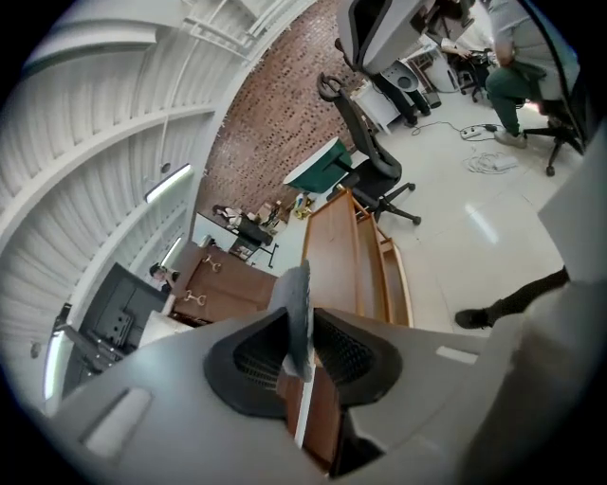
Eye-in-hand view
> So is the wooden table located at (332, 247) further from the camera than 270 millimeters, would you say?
Yes.
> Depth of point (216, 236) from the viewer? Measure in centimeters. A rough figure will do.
249 centimeters.
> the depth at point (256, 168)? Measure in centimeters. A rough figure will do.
279 centimeters.
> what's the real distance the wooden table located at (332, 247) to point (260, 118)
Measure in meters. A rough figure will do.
2.89 meters.
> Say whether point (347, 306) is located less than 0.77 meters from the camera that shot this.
Yes.
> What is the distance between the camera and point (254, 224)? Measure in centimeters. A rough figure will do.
319 centimeters.
